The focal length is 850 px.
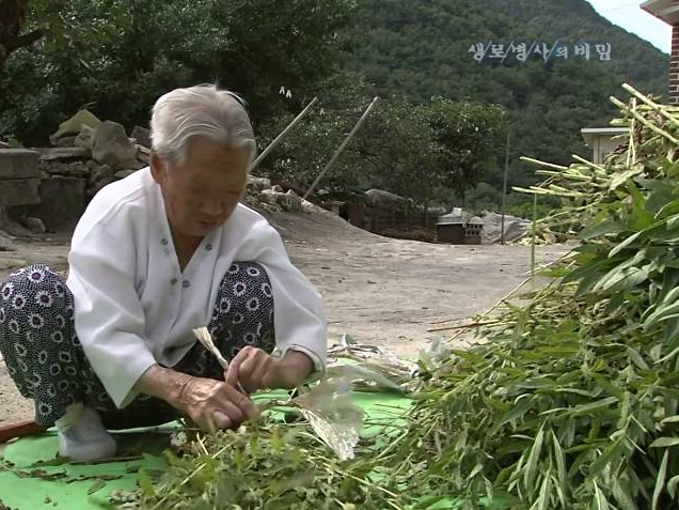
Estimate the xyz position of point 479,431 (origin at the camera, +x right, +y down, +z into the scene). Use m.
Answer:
(0.26, 0.33, 1.61)

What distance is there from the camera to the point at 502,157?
922 inches

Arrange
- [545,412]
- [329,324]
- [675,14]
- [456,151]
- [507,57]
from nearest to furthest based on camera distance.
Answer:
1. [545,412]
2. [329,324]
3. [675,14]
4. [456,151]
5. [507,57]

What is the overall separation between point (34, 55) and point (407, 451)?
11.8 m

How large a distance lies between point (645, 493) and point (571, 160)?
1.08 metres

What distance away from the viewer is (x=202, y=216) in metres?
1.78

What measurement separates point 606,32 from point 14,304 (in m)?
41.8

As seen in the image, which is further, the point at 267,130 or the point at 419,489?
the point at 267,130

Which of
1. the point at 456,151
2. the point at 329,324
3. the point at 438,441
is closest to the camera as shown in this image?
the point at 438,441

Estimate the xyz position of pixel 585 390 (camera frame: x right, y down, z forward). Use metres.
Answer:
(0.40, 0.22, 1.41)

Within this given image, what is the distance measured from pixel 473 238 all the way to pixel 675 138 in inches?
580

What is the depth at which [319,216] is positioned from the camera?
32.4 ft

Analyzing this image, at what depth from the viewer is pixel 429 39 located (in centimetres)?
3180

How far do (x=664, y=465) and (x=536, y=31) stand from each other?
37.6 m

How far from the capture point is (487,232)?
17.7m

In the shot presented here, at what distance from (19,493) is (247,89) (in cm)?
1359

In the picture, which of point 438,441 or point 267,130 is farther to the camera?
point 267,130

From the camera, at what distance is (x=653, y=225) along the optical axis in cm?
152

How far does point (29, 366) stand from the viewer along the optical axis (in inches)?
71.3

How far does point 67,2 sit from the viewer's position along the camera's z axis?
25.9ft

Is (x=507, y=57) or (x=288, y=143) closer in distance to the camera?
(x=288, y=143)

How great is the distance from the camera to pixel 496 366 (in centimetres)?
165

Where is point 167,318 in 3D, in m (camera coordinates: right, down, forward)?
(-0.38, 0.14, 1.85)
